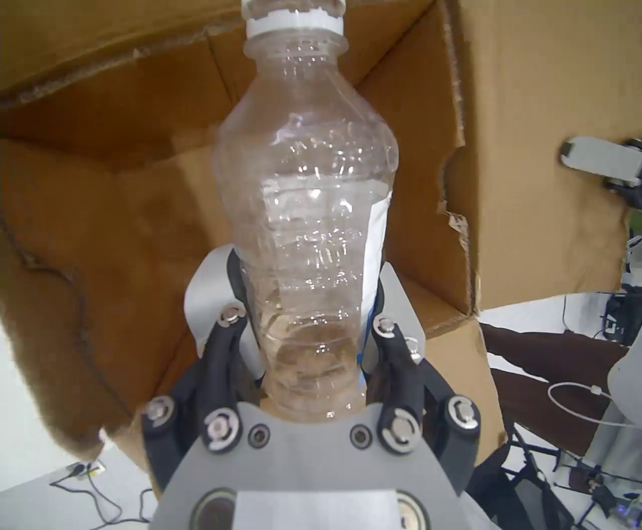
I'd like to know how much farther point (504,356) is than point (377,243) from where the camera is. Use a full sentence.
Relative to point (377,243), point (504,356) is further back by 0.893 m.

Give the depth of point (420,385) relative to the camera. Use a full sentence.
Point (420,385) lies at roughly 0.070 m from the camera.

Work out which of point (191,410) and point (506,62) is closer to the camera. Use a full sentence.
Of point (191,410) and point (506,62), the camera is closer to point (191,410).

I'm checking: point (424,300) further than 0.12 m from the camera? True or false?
true

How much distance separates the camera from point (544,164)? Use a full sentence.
The image puts point (544,164) at a depth of 0.159 m.

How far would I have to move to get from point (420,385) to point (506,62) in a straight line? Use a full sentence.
Taking depth into account, point (420,385) and point (506,62) are 0.191 m apart.

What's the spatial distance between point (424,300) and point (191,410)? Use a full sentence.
The distance separating point (424,300) and point (191,410) is roughly 0.239 m.

